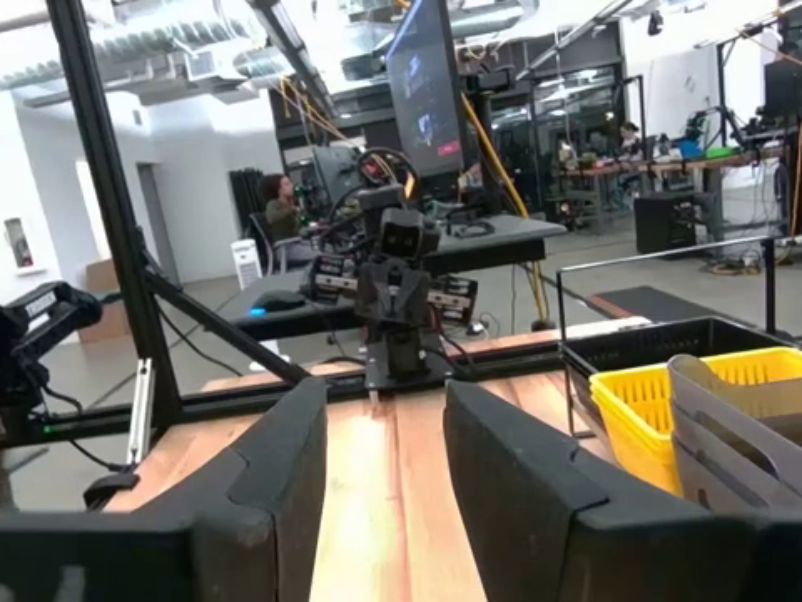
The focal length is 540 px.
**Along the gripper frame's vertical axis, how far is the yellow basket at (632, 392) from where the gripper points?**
down by 0.160 m

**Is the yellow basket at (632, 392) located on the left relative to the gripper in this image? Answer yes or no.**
no

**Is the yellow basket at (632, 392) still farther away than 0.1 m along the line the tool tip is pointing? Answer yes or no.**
yes

